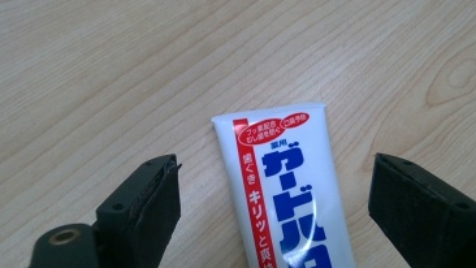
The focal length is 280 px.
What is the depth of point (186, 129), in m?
0.155
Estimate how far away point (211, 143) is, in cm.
15.3
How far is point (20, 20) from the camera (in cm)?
17.1
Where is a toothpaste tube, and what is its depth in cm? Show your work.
Position in the image: (273, 139)
Endpoints: (240, 223), (339, 203)
Size in the image = sqrt((339 - 240)^2 + (223 - 203)^2) = 101 px
True size ≈ 4.6 cm
Distance from the camera = focal length * true size / size in the image = 280 * 4.6 / 101 = 12.8 cm
